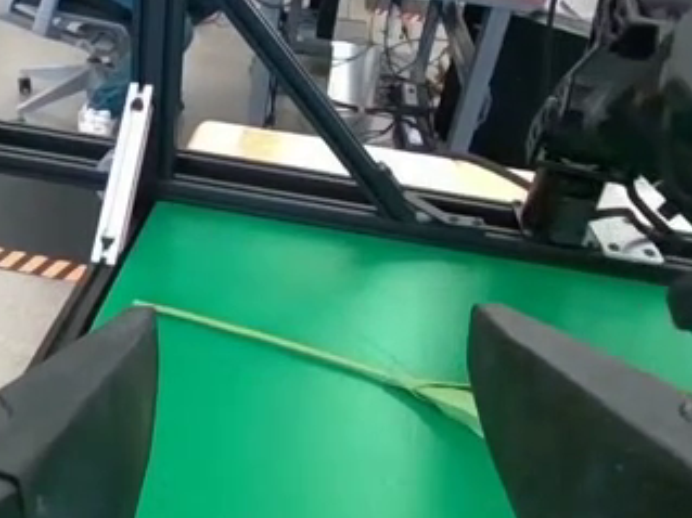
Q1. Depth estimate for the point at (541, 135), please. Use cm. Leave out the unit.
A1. 60.0

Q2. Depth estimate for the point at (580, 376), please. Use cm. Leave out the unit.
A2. 8.4

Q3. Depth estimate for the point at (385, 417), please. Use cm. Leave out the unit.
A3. 45.7

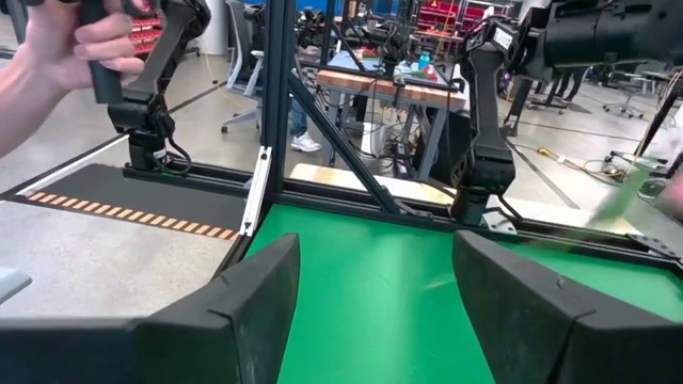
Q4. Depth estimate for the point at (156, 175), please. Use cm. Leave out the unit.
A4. 64.5

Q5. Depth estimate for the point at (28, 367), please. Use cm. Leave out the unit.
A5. 3.5

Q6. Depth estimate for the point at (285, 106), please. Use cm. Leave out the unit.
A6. 55.8

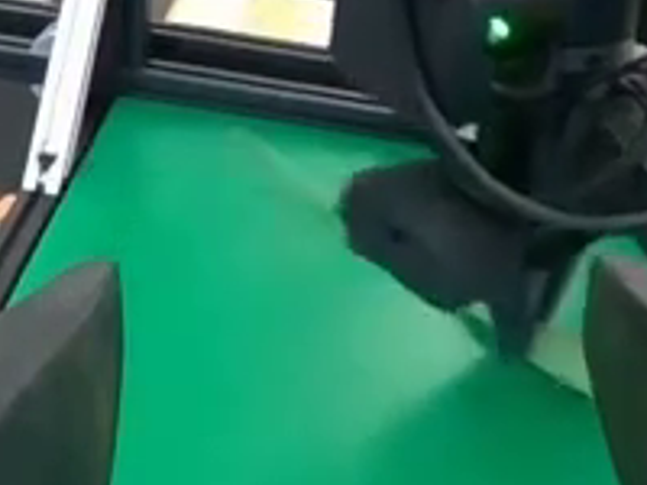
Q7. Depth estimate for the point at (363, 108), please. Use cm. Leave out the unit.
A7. 62.6

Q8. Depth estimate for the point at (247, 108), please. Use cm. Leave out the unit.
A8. 62.3

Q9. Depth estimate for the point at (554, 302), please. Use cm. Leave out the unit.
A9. 44.9

